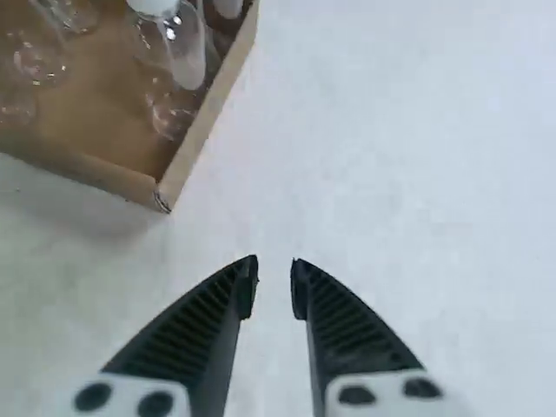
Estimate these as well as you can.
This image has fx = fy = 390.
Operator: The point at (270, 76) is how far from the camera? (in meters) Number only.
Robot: 0.30
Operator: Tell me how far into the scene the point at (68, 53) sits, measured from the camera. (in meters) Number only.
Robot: 0.29
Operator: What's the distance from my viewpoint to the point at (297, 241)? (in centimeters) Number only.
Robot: 26
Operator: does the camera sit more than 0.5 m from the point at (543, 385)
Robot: No.
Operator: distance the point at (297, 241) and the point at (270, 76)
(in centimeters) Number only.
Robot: 13
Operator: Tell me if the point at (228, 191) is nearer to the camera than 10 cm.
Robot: No.
